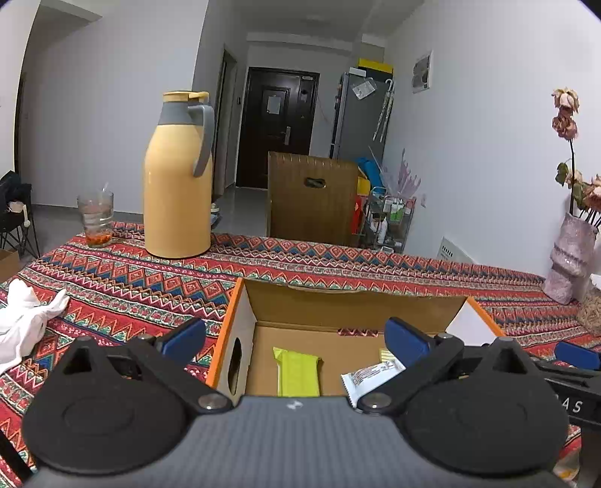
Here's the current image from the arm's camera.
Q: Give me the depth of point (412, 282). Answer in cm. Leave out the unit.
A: 55
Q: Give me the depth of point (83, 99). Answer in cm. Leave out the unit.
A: 213
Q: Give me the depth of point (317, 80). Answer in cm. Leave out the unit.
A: 413
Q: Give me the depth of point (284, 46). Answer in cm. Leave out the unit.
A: 383
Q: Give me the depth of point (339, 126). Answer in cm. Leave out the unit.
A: 281
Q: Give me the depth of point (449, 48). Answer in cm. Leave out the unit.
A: 136
